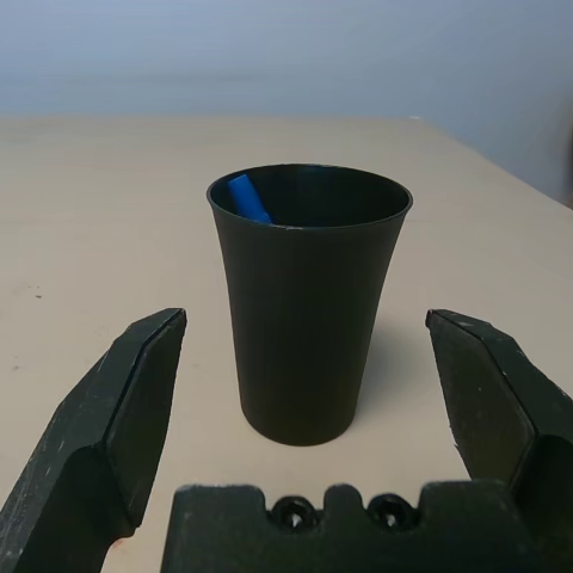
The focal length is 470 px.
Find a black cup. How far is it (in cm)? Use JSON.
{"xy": [305, 273], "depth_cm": 17.1}
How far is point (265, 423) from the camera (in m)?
0.222
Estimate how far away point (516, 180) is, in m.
0.608
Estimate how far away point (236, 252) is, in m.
0.179
